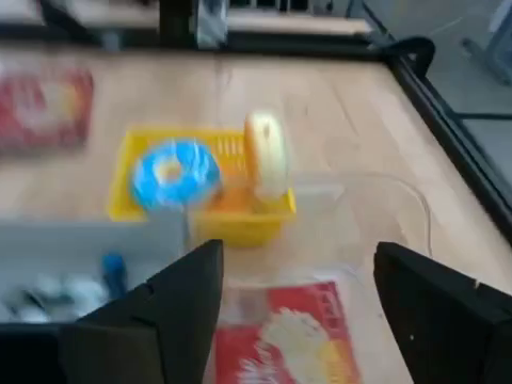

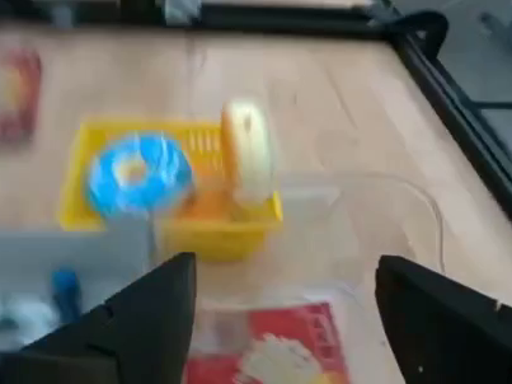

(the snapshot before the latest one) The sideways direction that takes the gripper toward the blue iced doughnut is left.
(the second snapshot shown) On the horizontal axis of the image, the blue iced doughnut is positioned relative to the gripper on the left.
